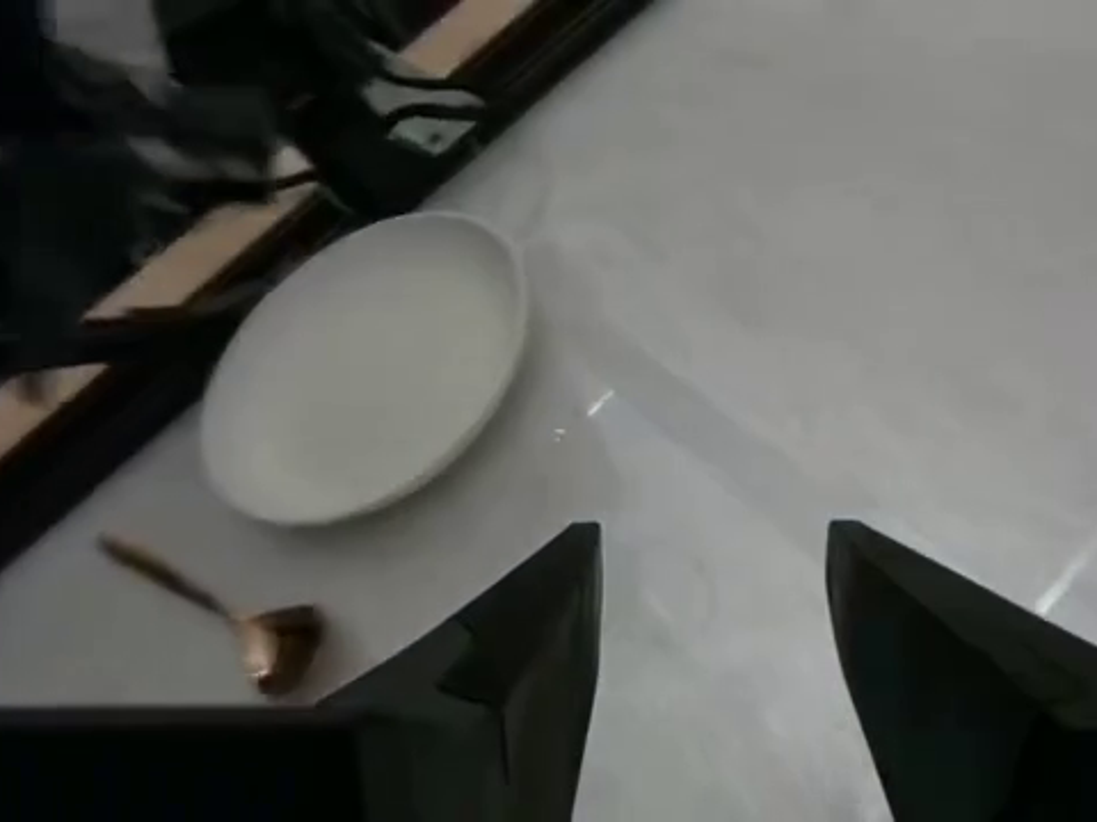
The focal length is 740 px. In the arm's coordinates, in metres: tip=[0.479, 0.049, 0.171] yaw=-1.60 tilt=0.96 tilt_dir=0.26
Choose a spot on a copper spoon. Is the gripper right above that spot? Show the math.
Copper spoon: pixel (279, 635)
Spot straight below the gripper: (871, 716)
Gap right in the picture ~ -0.243 m
Gap up in the picture ~ 0.042 m
Picture right, in the arm's axes = (cos(yaw), sin(yaw)) = (cos(-1.60), sin(-1.60)) = (-0.029, -1.000)
Picture up, in the arm's axes = (-sin(yaw), cos(yaw)) = (1.000, -0.029)
Move = gap right * picture right + gap up * picture up = -0.243 * (-0.029, -1.000) + 0.042 * (1.000, -0.029) = (0.049, 0.242) m
New position = tip + move = (0.479, 0.049) + (0.049, 0.242) = (0.528, 0.291) m
Distance to move = sqrt(0.049**2 + 0.242**2) = 0.247 m
Lined up (within 0.02 m)? 0.247 >= 0.02, so no
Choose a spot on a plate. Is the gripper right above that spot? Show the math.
Plate: pixel (371, 361)
Spot straight below the gripper: (871, 716)
Gap right in the picture ~ -0.241 m
Gap up in the picture ~ 0.196 m
Picture right, in the arm's axes = (cos(yaw), sin(yaw)) = (cos(-1.60), sin(-1.60)) = (-0.029, -1.000)
Picture up, in the arm's axes = (-sin(yaw), cos(yaw)) = (1.000, -0.029)
Move = gap right * picture right + gap up * picture up = -0.241 * (-0.029, -1.000) + 0.196 * (1.000, -0.029) = (0.203, 0.235) m
New position = tip + move = (0.479, 0.049) + (0.203, 0.235) = (0.682, 0.284) m
Distance to move = sqrt(0.203**2 + 0.235**2) = 0.311 m
Lined up (within 0.02 m)? 0.311 >= 0.02, so no
